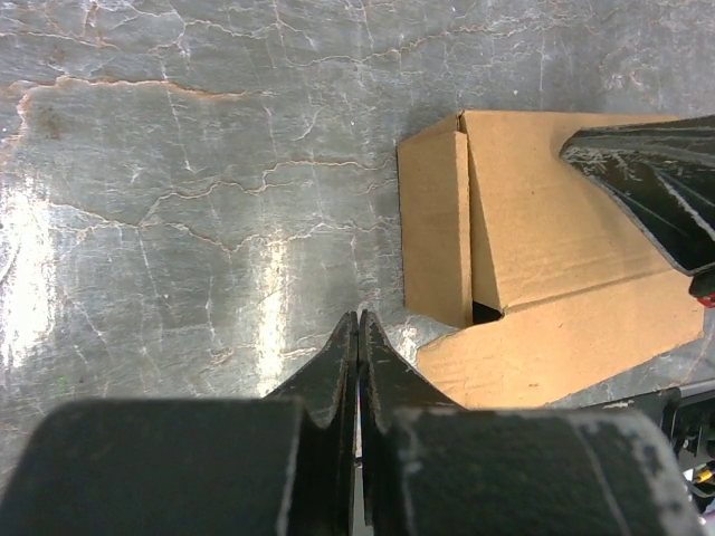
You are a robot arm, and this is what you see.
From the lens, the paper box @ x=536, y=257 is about 8 inches away.
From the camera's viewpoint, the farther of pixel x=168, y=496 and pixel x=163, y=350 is pixel x=163, y=350.
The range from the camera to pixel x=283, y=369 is 9 inches.
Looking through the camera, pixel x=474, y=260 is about 8 inches away.
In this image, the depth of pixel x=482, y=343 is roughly 7 inches.
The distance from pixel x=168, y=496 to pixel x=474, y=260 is 7 inches.
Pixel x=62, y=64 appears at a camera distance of 6 inches.
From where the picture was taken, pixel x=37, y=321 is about 7 inches away.
